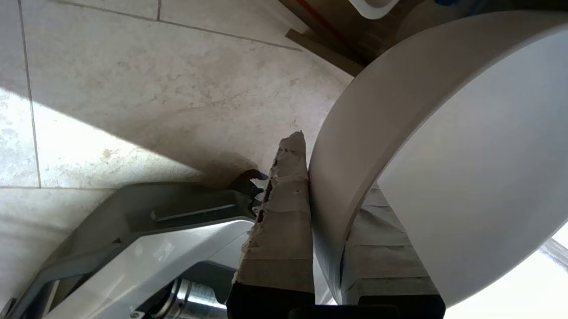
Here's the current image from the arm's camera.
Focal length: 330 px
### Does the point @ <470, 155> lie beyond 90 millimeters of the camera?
yes

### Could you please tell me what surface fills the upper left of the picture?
A tiled floor

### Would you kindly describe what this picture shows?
A gripper with two worn, tape-wrapped fingers is positioned around the edge of a large, pale, curved object above a light tiled floor, with some grey and white equipment at the lower left.

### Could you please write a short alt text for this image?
Taped gripper fingers straddle the rim of a large pale curved object over a tiled floor.

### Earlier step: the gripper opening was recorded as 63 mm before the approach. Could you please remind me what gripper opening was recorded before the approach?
The recorded gripper opening was 63 mm.

